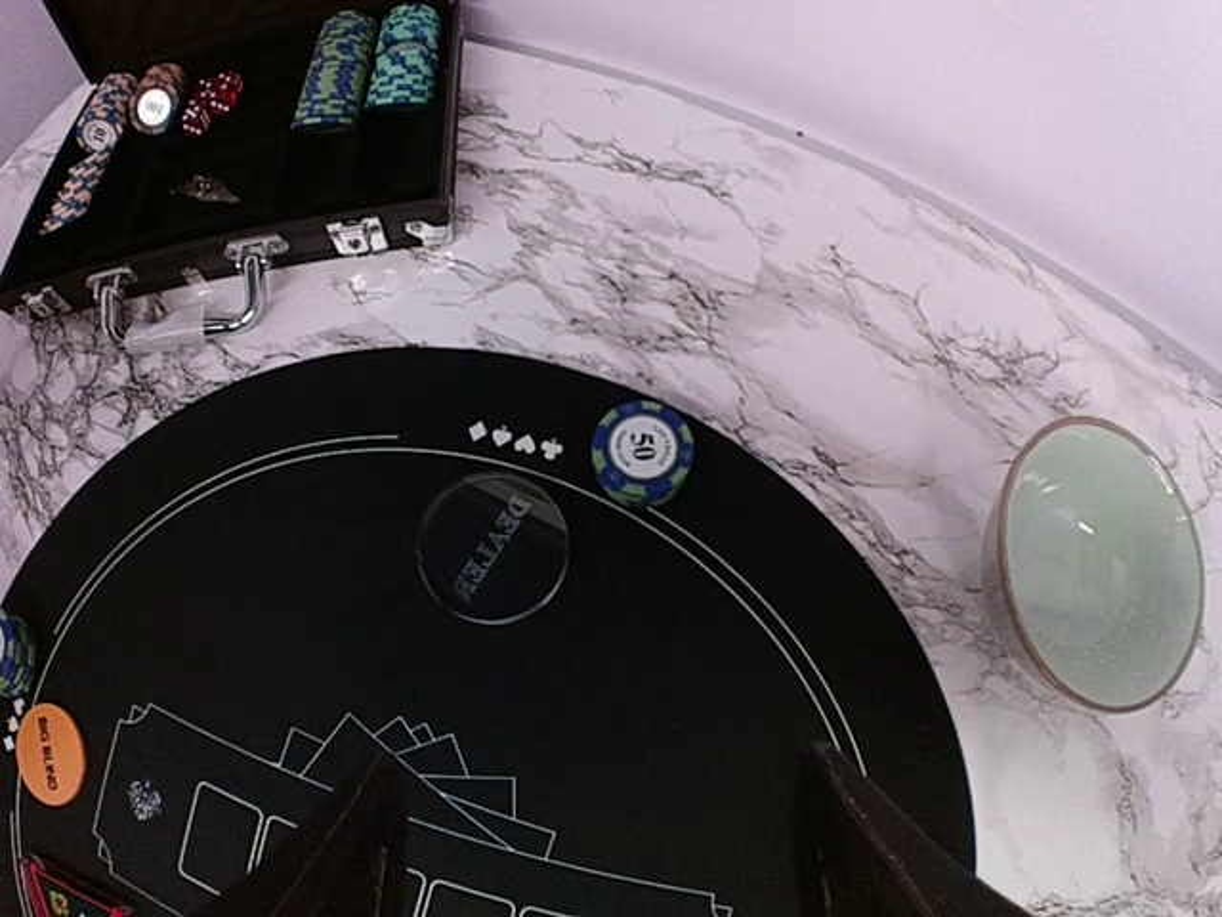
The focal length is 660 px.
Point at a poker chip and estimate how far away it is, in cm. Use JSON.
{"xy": [642, 453], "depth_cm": 25.8}
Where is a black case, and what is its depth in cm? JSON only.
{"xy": [363, 190], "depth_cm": 30.5}
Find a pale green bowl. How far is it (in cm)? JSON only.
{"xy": [1096, 564], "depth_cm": 23.4}
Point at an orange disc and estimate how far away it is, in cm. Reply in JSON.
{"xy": [62, 774], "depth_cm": 20.8}
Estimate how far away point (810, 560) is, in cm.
26.0
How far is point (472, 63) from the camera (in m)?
0.384
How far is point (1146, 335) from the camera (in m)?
0.318
